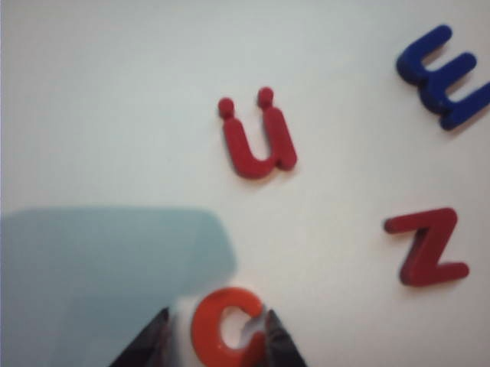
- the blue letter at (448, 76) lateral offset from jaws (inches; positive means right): 3.1
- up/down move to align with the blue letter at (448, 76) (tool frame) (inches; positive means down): -2.1
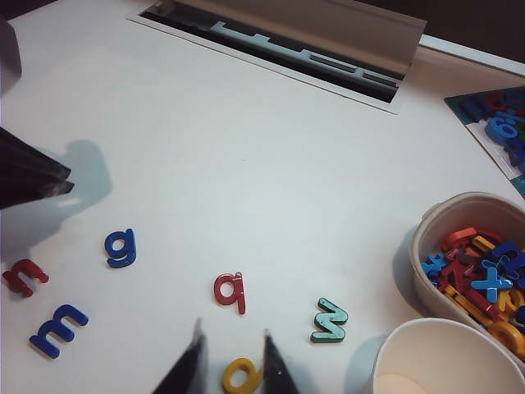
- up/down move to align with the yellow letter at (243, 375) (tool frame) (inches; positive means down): 6.1
